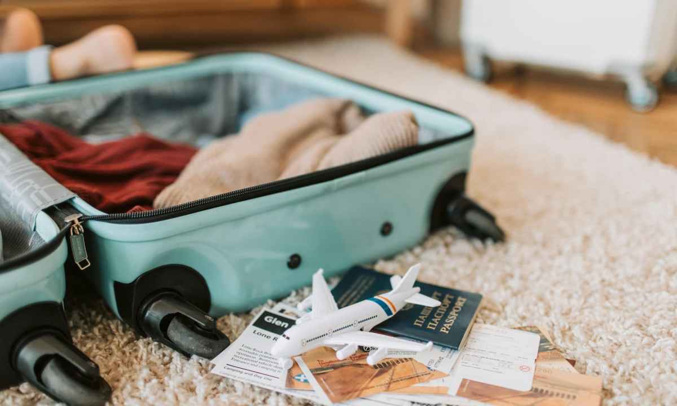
> Tell me if the airplane fuselage at <339, 322> would slide into a 1.2 inches opening without touching the sides.
[1] Yes
[2] No
[1] Yes
> I'm curious how long the blue passport at <414, 315> is.
[1] 9.4 inches
[2] 2.7 inches
[3] 5.0 inches
[4] 17.4 inches
[3] 5.0 inches
> Estimate the camera's range to the beige knit sweater at <290, 148>.
[1] 84.7 inches
[2] 181.4 inches
[3] 39.5 inches
[3] 39.5 inches
